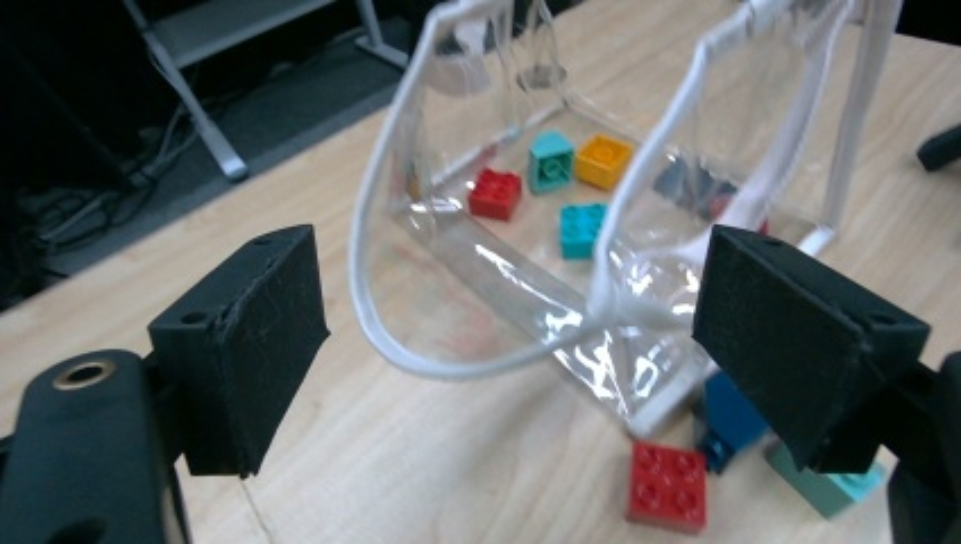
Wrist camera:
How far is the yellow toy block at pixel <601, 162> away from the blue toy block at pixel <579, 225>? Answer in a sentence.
I'd say 2.8 in.
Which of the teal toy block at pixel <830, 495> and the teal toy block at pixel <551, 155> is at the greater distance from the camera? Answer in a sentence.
The teal toy block at pixel <551, 155> lies farther out.
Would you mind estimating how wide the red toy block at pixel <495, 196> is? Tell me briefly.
1.4 in or so.
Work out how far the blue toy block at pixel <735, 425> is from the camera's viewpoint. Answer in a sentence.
That's 8.5 in.
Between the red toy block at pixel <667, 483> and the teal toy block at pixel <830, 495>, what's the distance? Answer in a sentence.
It comes to 2.6 in.
